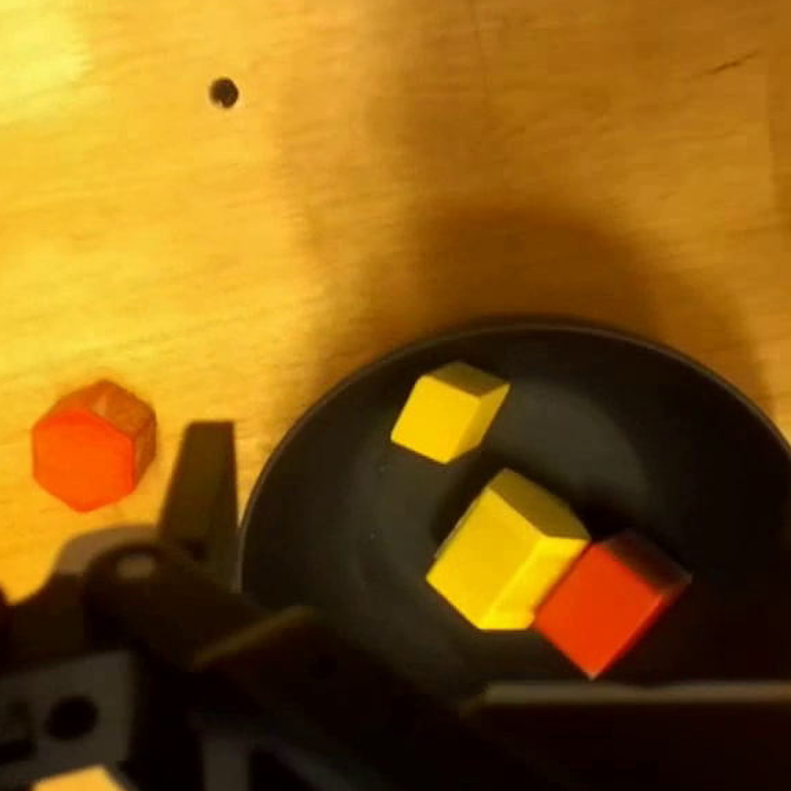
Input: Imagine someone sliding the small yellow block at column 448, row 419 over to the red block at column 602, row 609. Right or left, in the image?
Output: Right
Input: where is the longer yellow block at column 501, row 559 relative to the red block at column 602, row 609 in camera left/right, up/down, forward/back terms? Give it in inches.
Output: Left: 1.2 in, up: 0.6 in, forward: 0.0 in
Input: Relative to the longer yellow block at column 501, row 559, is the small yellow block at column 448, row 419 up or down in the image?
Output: Up
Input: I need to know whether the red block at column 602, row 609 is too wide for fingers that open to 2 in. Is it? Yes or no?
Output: No
